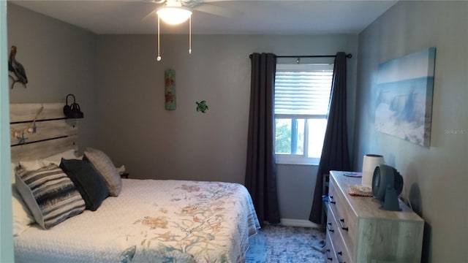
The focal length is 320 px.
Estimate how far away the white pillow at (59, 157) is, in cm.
299.8
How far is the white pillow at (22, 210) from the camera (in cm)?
218.9
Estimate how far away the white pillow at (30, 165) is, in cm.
244.1
